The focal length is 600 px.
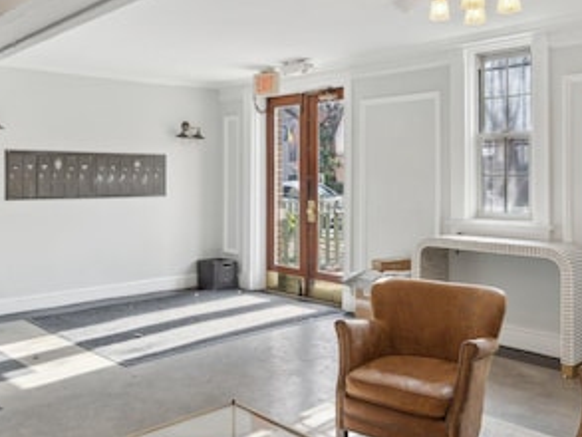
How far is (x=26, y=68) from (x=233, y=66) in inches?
80.2

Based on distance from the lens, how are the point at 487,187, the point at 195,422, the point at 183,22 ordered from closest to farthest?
the point at 195,422 → the point at 183,22 → the point at 487,187

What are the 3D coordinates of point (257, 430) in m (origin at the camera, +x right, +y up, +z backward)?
(-0.17, -1.01, -3.01)

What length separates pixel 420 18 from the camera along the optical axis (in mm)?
4162

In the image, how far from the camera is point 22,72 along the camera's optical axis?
5.63 m

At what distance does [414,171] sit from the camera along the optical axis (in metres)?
5.42

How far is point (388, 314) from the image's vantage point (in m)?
3.36

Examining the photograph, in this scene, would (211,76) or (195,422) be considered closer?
(195,422)

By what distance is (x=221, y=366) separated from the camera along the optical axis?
4.35 m

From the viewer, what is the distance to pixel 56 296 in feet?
19.7

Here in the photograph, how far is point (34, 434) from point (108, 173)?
3.60 metres

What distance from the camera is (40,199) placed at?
5872 millimetres

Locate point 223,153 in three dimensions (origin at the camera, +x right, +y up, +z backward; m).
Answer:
(-0.85, 0.81, -7.34)

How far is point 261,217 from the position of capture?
702 centimetres

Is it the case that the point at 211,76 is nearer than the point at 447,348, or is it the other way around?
the point at 447,348

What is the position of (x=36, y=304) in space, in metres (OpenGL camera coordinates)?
(-2.51, -0.84, -5.87)

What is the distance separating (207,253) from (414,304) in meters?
4.36

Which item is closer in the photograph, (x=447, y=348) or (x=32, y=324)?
(x=447, y=348)

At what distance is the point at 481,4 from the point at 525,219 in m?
2.16

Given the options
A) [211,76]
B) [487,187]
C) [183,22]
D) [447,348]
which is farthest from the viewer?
[211,76]

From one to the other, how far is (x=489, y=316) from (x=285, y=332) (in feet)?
8.15

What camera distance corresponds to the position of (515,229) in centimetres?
475

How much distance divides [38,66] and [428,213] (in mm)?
3949
